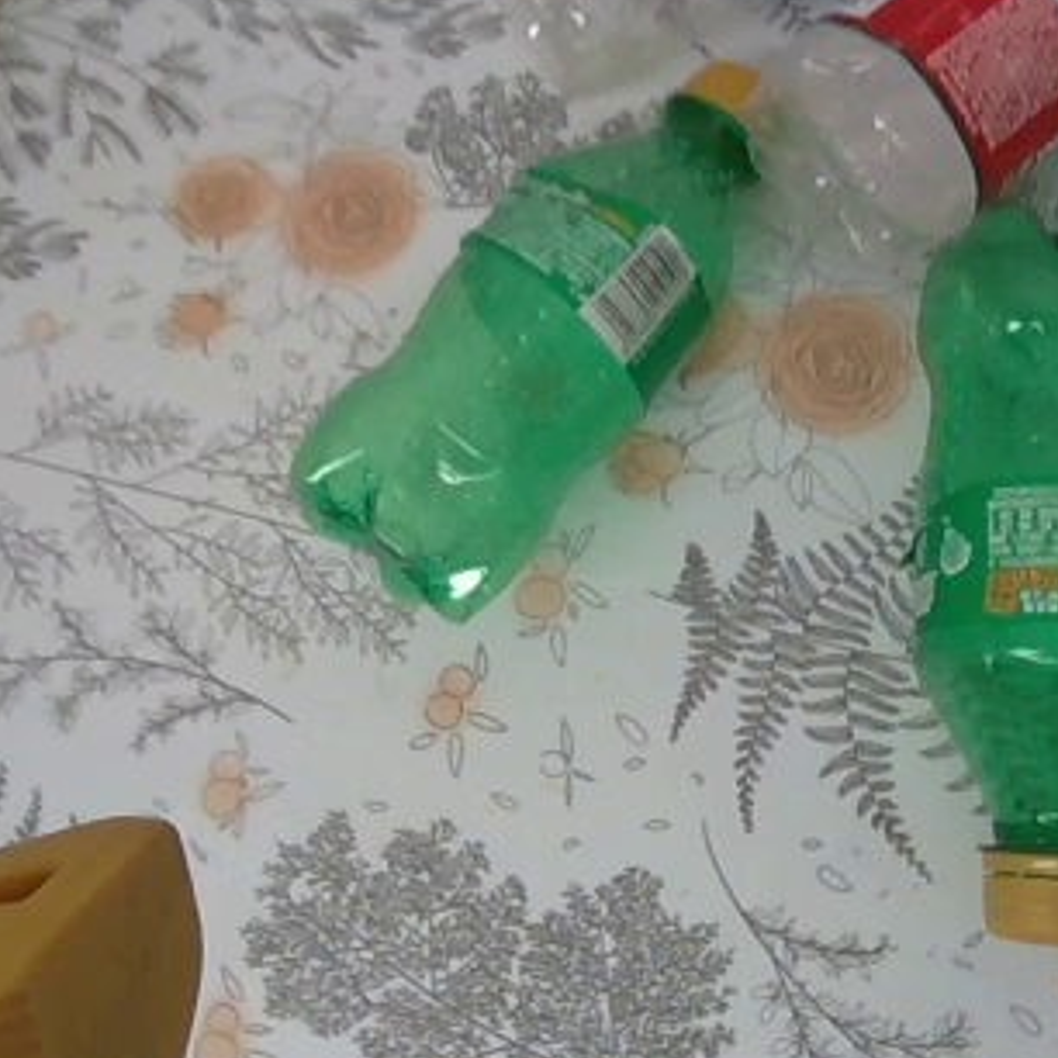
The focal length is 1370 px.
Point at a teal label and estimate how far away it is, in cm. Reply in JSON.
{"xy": [592, 243], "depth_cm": 31.8}
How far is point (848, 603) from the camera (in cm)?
34.1
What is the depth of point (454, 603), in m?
0.308
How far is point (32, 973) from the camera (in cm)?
7.2
